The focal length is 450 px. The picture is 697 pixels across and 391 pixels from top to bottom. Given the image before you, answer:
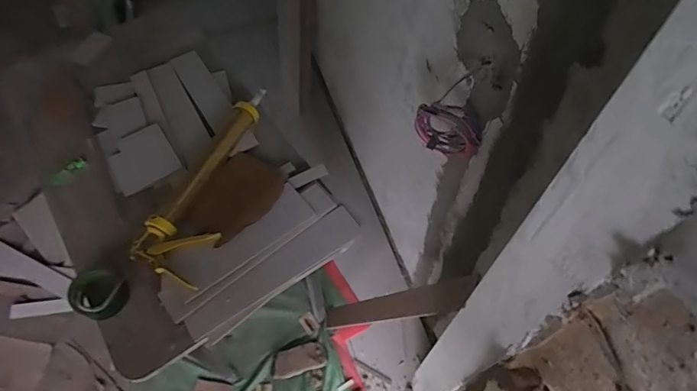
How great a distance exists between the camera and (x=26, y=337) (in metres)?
1.534

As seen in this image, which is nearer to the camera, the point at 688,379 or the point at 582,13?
the point at 688,379

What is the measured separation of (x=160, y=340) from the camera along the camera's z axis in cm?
85.7

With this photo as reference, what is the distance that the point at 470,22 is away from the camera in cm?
69.9

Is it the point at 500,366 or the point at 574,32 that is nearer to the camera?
the point at 574,32

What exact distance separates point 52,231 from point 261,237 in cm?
119.3

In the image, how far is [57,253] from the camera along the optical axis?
1657 mm

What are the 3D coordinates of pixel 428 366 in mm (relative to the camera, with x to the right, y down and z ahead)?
(184, 396, 1035)

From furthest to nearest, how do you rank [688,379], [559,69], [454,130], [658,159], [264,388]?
[264,388] → [454,130] → [559,69] → [688,379] → [658,159]

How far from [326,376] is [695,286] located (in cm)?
135.1

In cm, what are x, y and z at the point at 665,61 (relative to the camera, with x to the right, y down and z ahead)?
(16.9, -7.2, 23.9)

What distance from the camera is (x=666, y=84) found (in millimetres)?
244

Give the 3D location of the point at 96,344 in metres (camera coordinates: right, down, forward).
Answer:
(-0.881, 0.520, 1.571)

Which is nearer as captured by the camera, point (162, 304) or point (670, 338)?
point (670, 338)

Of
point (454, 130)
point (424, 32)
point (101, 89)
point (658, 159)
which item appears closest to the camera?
point (658, 159)

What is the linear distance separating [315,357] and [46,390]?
2.849 feet

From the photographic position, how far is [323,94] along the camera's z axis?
2.120 meters

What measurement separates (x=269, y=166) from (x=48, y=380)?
3.632ft

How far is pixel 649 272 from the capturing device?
284mm

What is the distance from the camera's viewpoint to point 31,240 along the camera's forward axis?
163.6 centimetres

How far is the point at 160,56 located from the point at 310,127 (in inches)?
33.35

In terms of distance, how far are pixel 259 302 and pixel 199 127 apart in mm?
485

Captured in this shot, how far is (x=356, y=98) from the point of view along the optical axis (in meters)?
1.822
